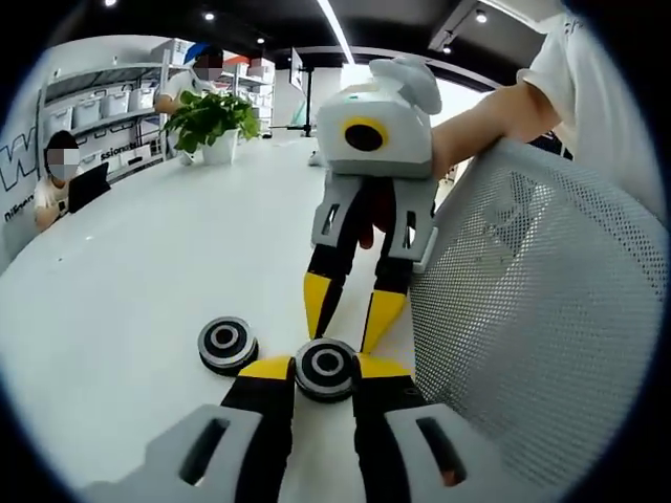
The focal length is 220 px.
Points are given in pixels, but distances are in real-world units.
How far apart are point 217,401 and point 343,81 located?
6121mm

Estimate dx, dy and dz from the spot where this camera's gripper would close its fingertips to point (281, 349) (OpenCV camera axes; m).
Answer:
(-0.040, 0.011, 0.035)

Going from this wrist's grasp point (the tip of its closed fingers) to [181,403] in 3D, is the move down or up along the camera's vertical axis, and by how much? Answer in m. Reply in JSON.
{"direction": "down", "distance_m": 0.041}

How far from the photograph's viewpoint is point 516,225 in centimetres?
13.9

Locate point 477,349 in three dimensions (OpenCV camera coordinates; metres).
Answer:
(0.107, 0.069, 0.125)

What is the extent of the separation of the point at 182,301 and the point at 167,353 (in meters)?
0.060

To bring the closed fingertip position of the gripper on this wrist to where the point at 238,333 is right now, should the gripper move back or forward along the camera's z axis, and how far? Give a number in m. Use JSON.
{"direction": "forward", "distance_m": 0.020}

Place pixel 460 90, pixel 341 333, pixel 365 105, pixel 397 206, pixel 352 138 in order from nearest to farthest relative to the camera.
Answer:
pixel 365 105 < pixel 352 138 < pixel 397 206 < pixel 341 333 < pixel 460 90

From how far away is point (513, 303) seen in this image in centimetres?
11.9

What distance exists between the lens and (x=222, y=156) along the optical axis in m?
0.678

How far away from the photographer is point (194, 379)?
115 millimetres

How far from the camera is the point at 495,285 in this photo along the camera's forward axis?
140mm

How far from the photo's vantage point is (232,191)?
1.417 ft

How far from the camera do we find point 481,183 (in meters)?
0.190

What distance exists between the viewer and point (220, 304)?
7.04 inches

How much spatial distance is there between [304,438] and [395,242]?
13.6cm

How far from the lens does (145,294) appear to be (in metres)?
0.169

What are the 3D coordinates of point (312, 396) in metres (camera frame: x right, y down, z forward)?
(-0.011, 0.089, 0.119)

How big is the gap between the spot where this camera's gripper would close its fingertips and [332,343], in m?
0.023

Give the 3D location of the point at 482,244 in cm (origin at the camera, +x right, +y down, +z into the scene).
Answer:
(13.9, -0.9, 16.9)

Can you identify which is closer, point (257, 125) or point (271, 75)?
point (257, 125)

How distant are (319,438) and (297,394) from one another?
0.034 metres

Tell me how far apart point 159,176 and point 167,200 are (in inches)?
14.92

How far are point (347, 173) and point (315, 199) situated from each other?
0.835 feet

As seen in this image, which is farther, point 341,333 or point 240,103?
point 240,103

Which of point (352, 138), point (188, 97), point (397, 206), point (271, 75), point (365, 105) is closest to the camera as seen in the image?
point (365, 105)

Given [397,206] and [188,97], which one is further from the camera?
[188,97]
